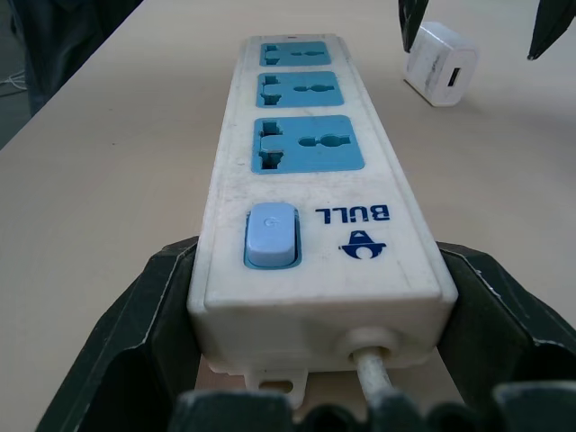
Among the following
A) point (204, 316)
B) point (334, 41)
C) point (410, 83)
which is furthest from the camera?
point (410, 83)

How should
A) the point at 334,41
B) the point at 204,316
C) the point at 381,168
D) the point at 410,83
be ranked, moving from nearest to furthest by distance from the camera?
the point at 204,316, the point at 381,168, the point at 334,41, the point at 410,83

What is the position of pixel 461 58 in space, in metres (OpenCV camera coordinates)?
(0.105, -0.093, 0.207)

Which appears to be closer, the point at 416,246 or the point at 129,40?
the point at 416,246

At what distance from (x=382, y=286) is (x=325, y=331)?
0.015 meters

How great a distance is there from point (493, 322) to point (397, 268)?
0.019 meters

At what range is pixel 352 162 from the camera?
99 millimetres

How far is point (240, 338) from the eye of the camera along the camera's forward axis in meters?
0.073

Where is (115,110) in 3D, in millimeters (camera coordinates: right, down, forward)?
(-96, -61, 203)

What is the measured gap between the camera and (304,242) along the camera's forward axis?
77 millimetres

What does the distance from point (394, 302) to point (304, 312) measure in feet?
0.057

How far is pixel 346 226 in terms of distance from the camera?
80 mm

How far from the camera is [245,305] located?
67 mm

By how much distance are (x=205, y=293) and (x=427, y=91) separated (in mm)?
212

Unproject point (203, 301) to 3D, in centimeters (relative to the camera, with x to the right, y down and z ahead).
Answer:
(-1.5, 1.6, 6.8)

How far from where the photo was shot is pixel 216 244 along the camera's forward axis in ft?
0.254

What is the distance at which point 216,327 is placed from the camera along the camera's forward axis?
70 millimetres

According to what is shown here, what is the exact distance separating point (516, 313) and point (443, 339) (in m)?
0.020

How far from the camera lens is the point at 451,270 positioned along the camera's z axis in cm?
7.6

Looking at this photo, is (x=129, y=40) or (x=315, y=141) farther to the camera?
(x=129, y=40)

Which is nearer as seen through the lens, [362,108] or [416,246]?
[416,246]

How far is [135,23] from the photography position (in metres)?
0.316

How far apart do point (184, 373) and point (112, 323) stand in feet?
0.057
